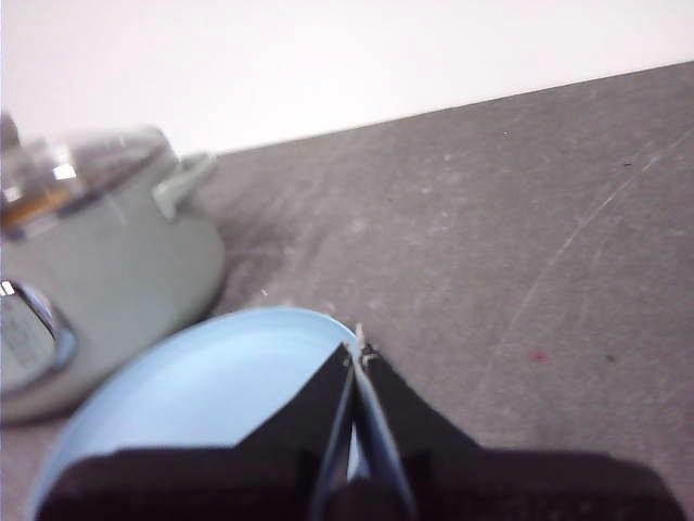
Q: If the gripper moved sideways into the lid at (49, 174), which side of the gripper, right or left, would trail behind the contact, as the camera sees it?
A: Right.
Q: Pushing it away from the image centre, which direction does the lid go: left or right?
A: Left.
